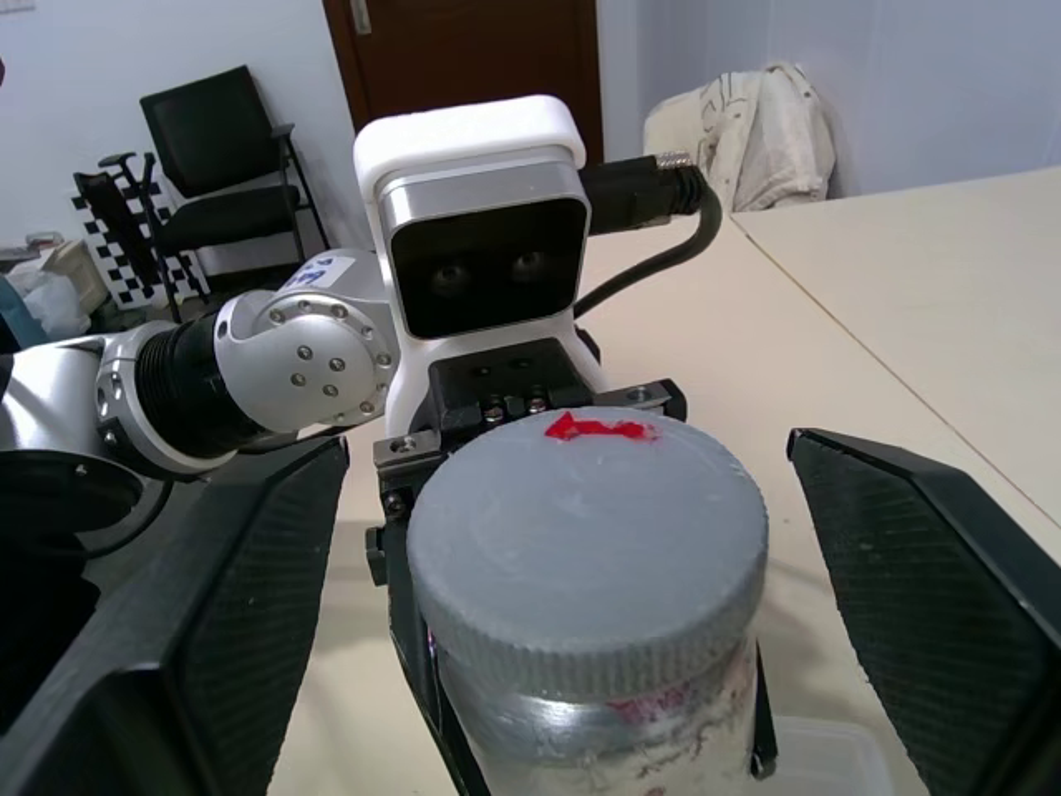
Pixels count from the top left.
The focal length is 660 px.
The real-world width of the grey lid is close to 44 millimeters.
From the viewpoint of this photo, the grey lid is 77 millimeters away.
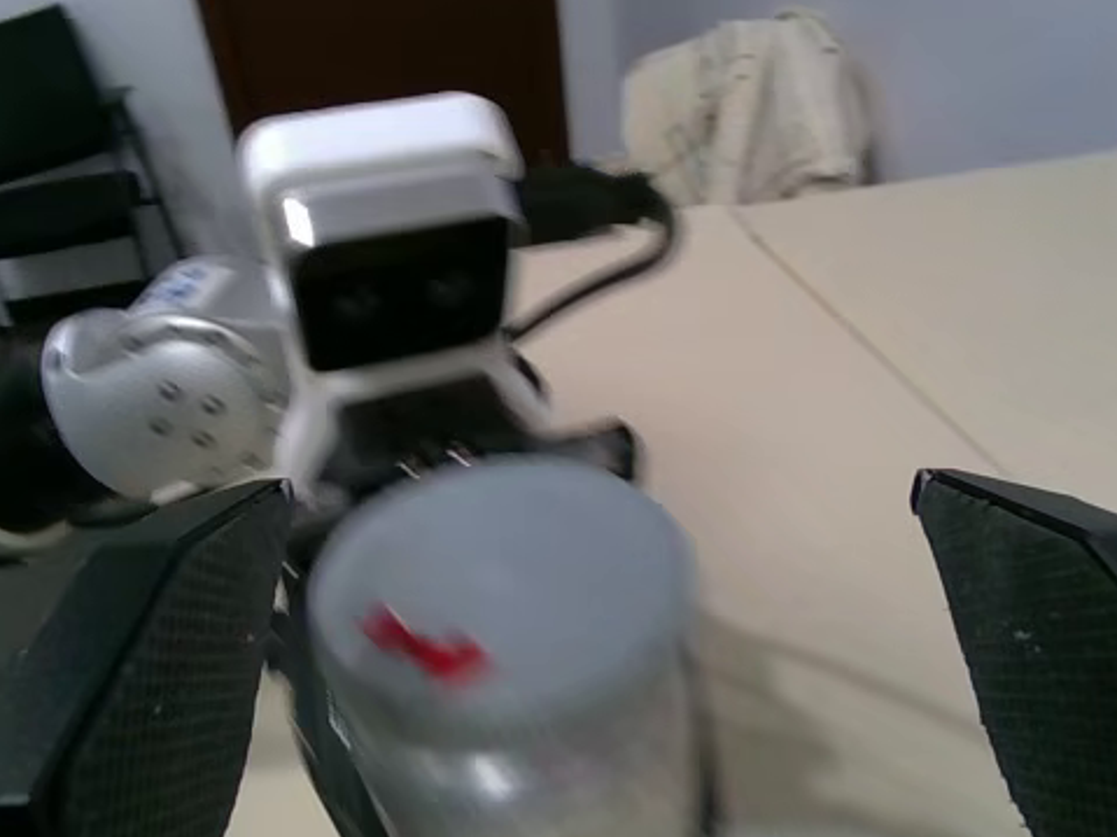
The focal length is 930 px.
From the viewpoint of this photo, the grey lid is 116 millimeters away.
